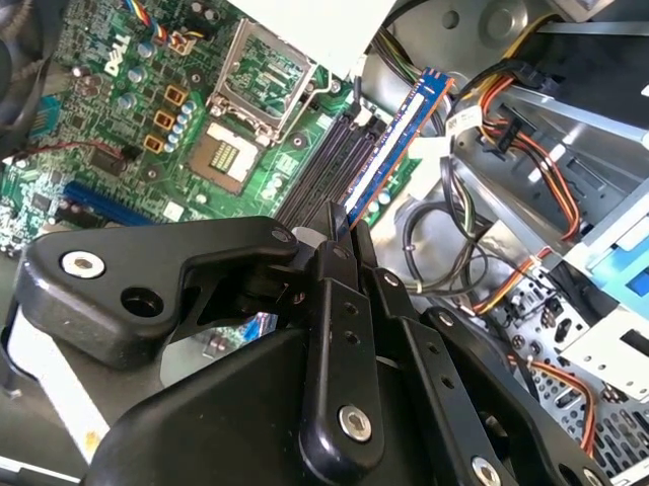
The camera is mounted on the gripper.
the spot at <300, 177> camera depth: 11.1 inches
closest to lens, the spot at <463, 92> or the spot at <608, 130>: the spot at <608, 130>
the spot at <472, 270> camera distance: 12.2 inches
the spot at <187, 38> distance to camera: 9.4 inches
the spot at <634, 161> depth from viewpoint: 6.4 inches
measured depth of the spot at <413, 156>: 9.9 inches
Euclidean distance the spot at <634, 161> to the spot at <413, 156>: 4.5 inches
